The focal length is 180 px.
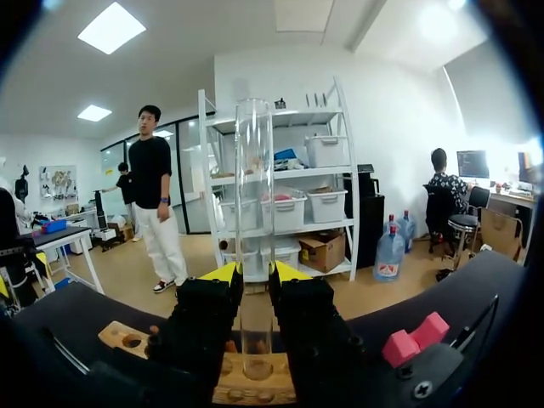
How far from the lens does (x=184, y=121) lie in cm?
314.8

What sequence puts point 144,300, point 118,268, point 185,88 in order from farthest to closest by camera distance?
point 185,88 → point 118,268 → point 144,300

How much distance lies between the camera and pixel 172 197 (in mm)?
3402

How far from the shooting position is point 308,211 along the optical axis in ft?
4.967

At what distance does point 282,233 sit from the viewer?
1.284 m

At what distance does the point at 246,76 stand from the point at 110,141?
4097 millimetres

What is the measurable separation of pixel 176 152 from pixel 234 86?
210.3 cm

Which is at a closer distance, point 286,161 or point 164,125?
point 286,161

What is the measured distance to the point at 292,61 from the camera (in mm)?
1590

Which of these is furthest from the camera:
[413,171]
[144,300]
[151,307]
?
[413,171]

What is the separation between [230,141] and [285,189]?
33.83 inches

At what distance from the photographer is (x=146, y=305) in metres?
1.187

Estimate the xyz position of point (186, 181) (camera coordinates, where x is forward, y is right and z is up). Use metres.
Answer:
(3.311, -1.457, 0.321)

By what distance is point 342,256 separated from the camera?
4.619ft

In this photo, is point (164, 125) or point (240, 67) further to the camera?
point (164, 125)

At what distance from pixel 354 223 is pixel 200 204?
112.50 inches

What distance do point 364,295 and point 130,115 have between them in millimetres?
4982

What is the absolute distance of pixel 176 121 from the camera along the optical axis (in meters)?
3.085

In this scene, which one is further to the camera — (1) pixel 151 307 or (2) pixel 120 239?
(2) pixel 120 239

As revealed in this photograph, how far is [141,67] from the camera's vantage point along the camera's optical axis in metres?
1.722

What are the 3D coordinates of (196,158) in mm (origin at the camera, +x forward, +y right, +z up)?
(3221, -1221, 749)

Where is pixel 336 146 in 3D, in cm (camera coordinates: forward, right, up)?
(121.8, 56.0, 38.1)

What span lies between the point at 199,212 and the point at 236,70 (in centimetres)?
262.6
